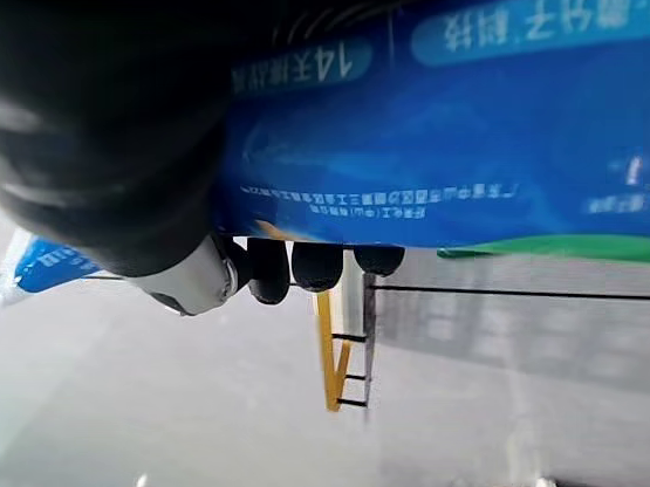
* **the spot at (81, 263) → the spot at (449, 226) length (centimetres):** 9.2
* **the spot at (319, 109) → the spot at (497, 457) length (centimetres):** 74.6
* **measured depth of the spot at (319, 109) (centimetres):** 7.4
